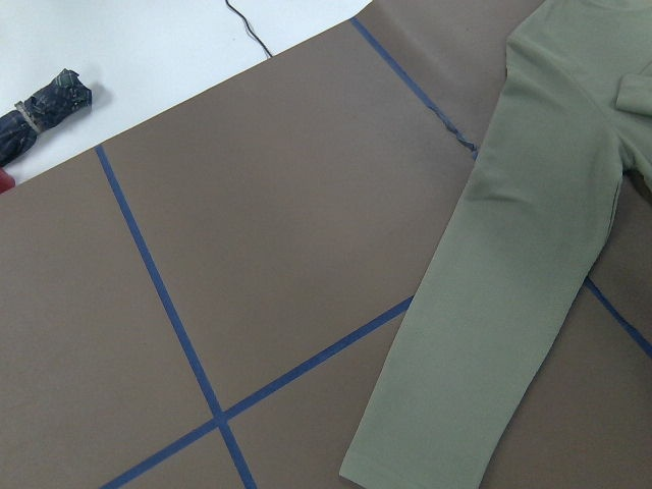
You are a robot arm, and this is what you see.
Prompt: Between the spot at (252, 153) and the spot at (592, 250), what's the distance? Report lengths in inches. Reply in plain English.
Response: Straight-line distance, the spot at (252, 153) to the spot at (592, 250): 16.4 inches.

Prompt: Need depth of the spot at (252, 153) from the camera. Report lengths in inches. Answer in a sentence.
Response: The range from the camera to the spot at (252, 153) is 23.9 inches.

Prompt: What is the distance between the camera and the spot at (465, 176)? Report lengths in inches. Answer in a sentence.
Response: The camera's distance to the spot at (465, 176) comes out to 22.4 inches.

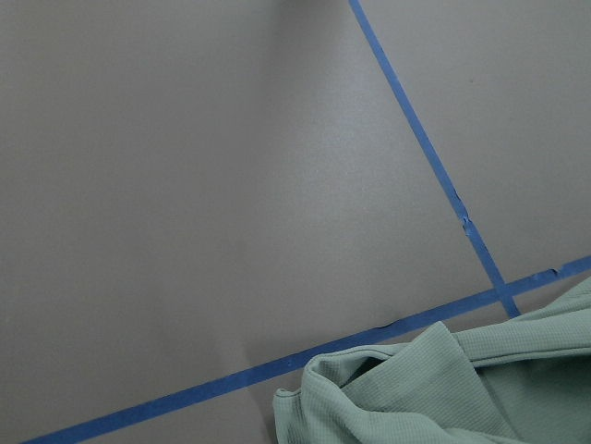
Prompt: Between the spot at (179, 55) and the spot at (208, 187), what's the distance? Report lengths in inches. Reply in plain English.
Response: Straight-line distance, the spot at (179, 55) to the spot at (208, 187): 5.2 inches.

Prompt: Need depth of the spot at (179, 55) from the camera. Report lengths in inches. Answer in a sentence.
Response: The range from the camera to the spot at (179, 55) is 14.8 inches.

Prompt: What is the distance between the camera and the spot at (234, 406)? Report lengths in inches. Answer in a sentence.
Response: The camera's distance to the spot at (234, 406) comes out to 10.6 inches.

